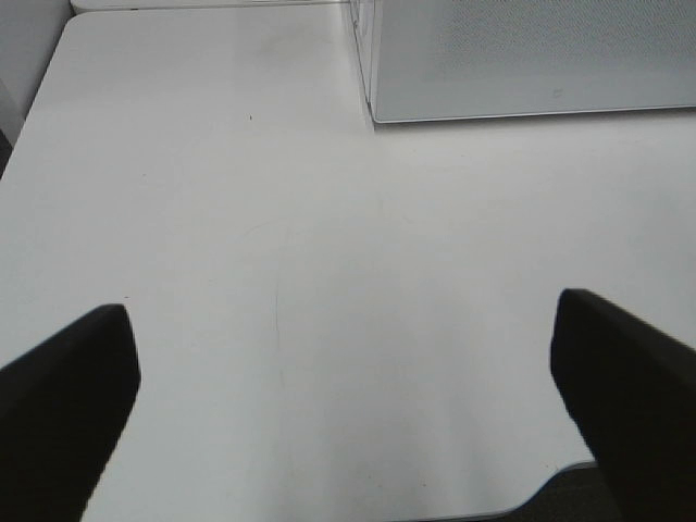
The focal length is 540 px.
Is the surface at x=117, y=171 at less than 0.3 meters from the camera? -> No.
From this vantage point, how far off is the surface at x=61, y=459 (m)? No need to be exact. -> 0.09 meters.
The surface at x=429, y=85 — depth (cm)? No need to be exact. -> 48 centimeters.
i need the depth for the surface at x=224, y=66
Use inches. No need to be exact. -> 24 inches.
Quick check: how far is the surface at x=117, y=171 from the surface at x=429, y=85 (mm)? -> 296 millimeters.
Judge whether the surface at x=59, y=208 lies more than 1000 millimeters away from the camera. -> No.
